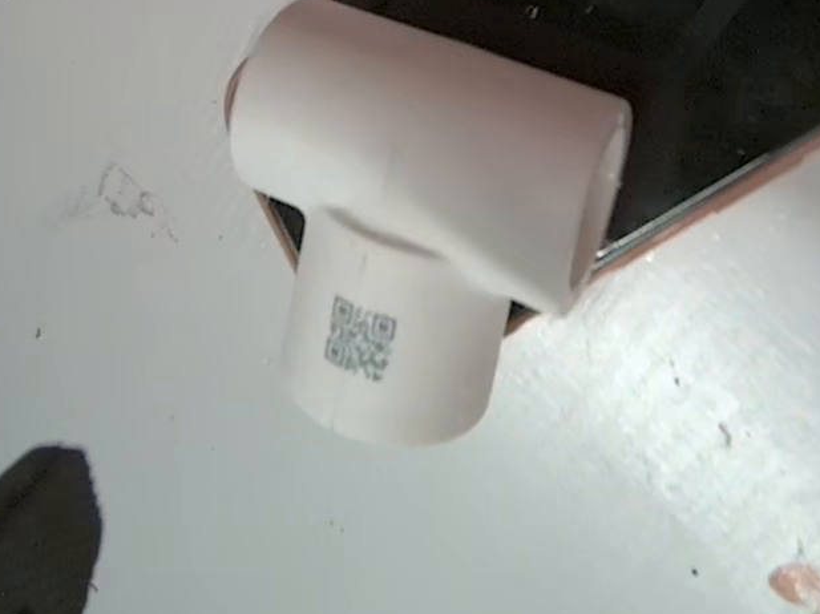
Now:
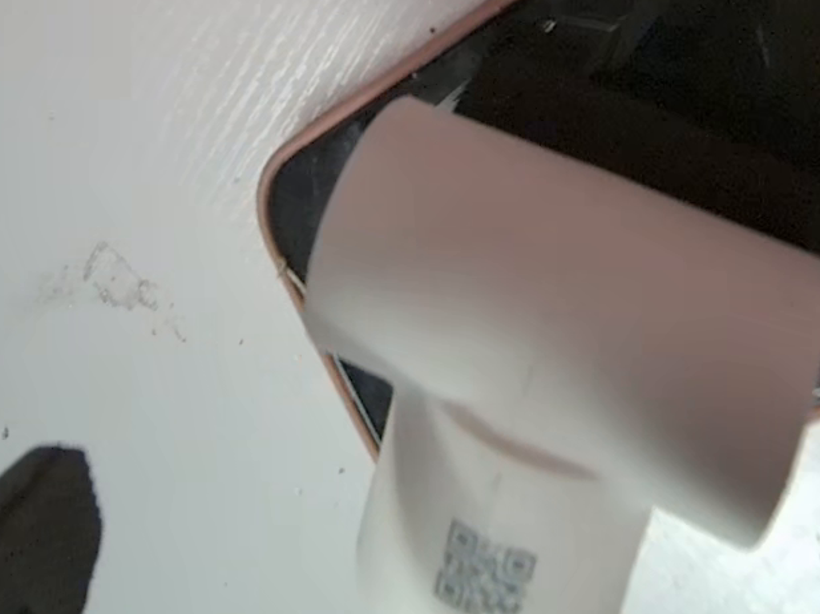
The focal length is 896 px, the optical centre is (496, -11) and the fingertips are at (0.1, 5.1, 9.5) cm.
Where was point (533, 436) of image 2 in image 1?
[392, 226]
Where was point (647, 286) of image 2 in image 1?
[474, 110]
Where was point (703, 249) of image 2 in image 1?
[521, 85]
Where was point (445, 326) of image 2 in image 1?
[326, 146]
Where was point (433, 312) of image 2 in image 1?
[316, 137]
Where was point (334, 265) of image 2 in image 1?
[244, 108]
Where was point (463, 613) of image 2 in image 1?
[345, 369]
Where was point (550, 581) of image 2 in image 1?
[409, 341]
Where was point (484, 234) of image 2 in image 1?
[354, 78]
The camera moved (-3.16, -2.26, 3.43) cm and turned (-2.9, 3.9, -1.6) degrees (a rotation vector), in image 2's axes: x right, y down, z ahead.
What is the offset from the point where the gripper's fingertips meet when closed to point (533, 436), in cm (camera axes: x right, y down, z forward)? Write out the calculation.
Match in image 1: (392, 226)
Lens distortion: small
Without the rotation = (392, 226) rotated by (2.9, -3.9, 1.6) degrees = (325, 176)
Parallax in y = 176 - 436 = -260 px
Pixels from centre = 176 - (-11) = 187 px
Depth = (focal length × move down - pixels from centre × move ahead) / parallax = (896 × (-2.26) - 187 × 3.43) / (-260) = (-2024.96 - 641.41) / (-260) = -2666.37 / (-260) = 10.3 cm
Right of the camera ≈ 0.4 cm
Down from the camera ≈ 4.8 cm
Offset = (right, down, depth) - fingertips = (0.4, 4.8, 10.3) - (0.1, 5.1, 9.5) = (0.3, -0.3, 0.8) cm
Is that point where the fingertips would close? maybe
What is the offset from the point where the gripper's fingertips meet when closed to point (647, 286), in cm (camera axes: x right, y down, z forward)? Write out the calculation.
Match in image 1: (474, 110)
Lens distortion: small
Without the rotation = (474, 110) rotated by (2.9, -3.9, 1.6) degrees = (410, 63)
Parallax in x = 410 - 647 = -237 px
Pixels from centre = 410 - 496 = -86 px
Depth = (focal length × move right - pixels from centre × move ahead) / parallax = (896 × (-3.16) - (-86) × 3.43) / (-237) = (-2831.36 - (-294.98)) / (-237) = -2536.38 / (-237) = 10.7 cm
Right of the camera ≈ 1.8 cm
Down from the camera ≈ 3.3 cm
Offset = (right, down, depth) - fingertips = (1.8, 3.3, 10.7) - (0.1, 5.1, 9.5) = (1.7, -1.8, 1.2) cm
Is that point where the fingertips would close? no
